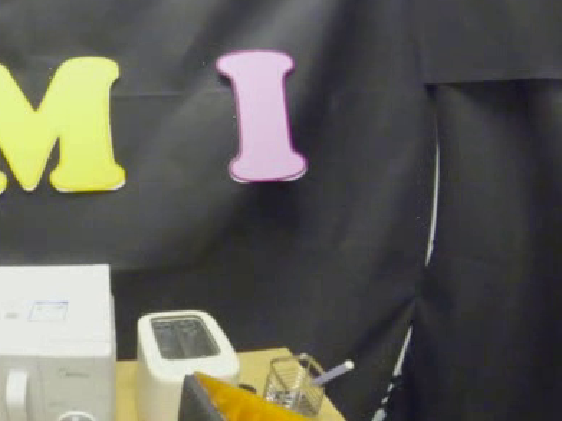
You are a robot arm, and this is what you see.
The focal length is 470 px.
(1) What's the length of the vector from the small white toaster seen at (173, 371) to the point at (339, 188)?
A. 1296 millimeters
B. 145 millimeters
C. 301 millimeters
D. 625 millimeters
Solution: D
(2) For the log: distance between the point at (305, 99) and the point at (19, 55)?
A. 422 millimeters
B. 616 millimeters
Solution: B
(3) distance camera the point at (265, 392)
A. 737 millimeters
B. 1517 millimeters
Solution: A
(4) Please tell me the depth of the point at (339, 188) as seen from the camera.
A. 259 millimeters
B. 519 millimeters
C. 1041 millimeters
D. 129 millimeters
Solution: C
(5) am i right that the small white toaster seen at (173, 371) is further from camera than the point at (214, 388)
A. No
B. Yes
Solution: B
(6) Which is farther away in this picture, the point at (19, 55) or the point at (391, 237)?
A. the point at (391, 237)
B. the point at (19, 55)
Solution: A
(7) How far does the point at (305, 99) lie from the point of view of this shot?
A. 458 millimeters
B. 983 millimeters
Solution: B
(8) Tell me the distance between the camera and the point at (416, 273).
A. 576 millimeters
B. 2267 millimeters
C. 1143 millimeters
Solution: C
